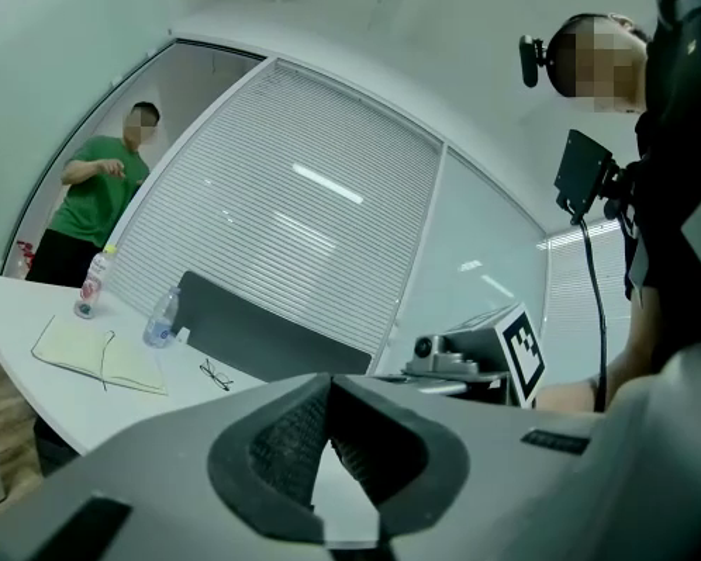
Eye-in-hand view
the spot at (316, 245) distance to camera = 88cm
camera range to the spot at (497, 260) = 124cm
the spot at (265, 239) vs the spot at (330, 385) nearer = The spot at (330, 385)
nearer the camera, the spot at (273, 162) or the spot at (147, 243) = The spot at (147, 243)
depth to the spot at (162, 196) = 69cm
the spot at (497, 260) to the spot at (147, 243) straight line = 189cm
